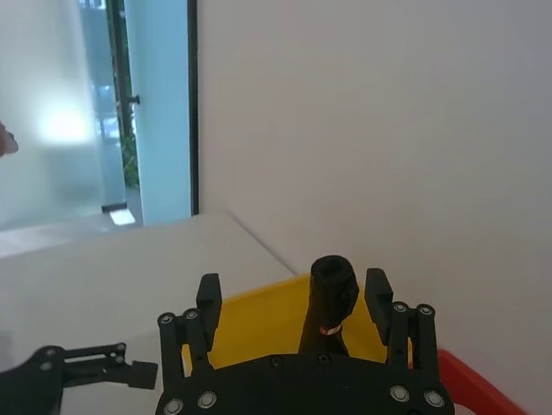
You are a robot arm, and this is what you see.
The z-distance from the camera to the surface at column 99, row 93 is 186.6 centimetres.
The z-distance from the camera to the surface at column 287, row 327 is 48.4 centimetres.
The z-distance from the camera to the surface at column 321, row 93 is 47.8 centimetres.
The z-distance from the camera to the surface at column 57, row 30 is 168.3 centimetres.
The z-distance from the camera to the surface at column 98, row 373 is 21.6 centimetres.
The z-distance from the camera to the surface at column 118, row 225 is 201.1 centimetres.
